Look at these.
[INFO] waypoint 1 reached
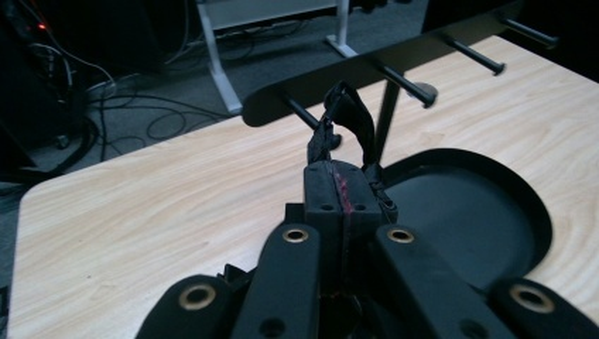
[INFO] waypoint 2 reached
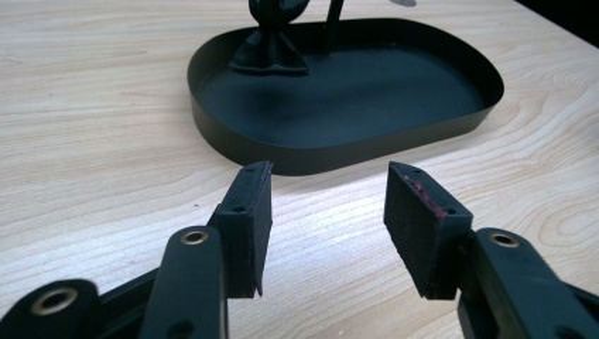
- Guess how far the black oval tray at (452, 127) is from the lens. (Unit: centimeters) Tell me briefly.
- Depth: 25.5 centimeters.
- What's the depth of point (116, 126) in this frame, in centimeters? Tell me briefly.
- About 22.0 centimeters.
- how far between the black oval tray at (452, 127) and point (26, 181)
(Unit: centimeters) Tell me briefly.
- 30.4 centimeters
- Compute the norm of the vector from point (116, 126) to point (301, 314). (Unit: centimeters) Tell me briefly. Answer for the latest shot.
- About 18.1 centimeters.
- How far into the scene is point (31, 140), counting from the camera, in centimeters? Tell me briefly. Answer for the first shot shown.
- Looks like 122.9 centimeters.
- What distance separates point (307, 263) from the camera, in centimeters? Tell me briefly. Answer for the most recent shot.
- 17.8 centimeters or so.
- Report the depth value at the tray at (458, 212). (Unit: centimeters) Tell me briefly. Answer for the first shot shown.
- Estimated at 32.9 centimeters.
